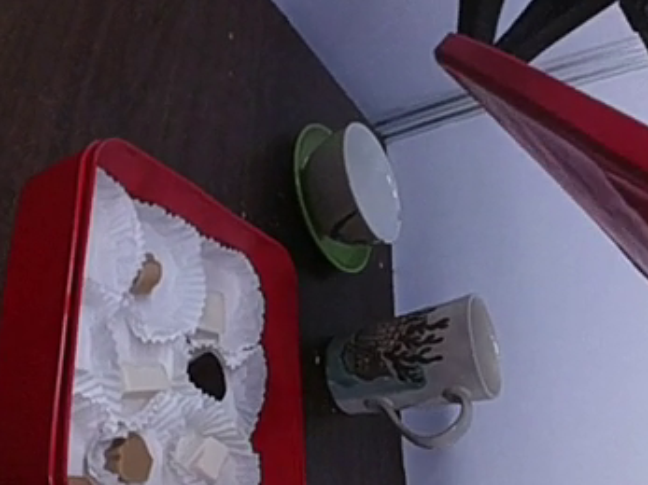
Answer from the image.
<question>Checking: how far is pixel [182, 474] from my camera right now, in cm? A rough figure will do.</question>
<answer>Maybe 33 cm.</answer>
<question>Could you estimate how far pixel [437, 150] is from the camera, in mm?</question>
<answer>Roughly 851 mm.</answer>
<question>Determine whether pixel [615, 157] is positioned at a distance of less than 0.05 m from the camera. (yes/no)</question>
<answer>No</answer>
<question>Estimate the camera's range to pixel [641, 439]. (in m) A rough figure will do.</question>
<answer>Somewhere near 0.56 m.</answer>
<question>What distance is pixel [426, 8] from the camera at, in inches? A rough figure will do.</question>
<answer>Somewhere near 28 in.</answer>
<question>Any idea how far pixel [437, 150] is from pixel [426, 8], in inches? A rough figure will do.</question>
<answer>Approximately 8 in.</answer>
